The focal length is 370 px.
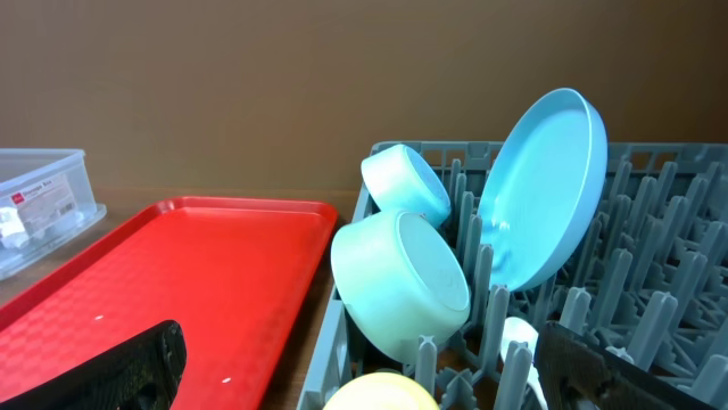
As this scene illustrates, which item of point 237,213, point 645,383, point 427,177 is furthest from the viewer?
point 237,213

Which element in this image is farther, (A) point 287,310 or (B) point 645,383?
(A) point 287,310

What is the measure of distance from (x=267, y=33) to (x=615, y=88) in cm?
50.4

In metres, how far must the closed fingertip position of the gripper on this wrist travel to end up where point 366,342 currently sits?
0.188

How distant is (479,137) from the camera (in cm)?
56.8

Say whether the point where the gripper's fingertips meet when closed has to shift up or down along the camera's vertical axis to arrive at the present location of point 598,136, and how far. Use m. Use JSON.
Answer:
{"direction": "up", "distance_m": 0.082}

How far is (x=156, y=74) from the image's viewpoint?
58.2 centimetres

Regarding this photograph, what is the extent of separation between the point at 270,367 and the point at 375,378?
15.2 cm

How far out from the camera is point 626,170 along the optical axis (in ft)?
1.560

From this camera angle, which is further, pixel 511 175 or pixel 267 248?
pixel 267 248

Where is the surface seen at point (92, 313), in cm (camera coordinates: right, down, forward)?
(-27.4, 11.2, 37.4)

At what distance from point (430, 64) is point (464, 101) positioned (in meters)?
0.075

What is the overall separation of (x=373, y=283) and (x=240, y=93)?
1.494ft

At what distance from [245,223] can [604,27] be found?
0.562 meters

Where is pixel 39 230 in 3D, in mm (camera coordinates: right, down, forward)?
(-417, 35, 474)

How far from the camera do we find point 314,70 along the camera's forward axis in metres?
0.551

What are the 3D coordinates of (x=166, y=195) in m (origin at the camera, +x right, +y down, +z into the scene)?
(-0.337, -0.015, 0.638)

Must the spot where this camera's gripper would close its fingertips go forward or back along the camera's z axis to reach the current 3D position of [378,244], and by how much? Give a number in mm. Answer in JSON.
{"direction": "forward", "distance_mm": 154}

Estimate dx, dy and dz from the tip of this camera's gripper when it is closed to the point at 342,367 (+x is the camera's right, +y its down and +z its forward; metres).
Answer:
(-0.011, 0.067, 0.135)

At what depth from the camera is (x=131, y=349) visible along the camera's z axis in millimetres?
74

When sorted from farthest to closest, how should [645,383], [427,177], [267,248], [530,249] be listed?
[267,248] → [427,177] → [530,249] → [645,383]

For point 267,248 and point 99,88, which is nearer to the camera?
point 267,248

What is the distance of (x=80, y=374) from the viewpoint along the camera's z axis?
6.4 centimetres

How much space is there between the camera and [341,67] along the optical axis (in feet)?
1.789

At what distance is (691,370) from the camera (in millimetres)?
278

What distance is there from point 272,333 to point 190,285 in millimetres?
131

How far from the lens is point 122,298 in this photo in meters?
0.392
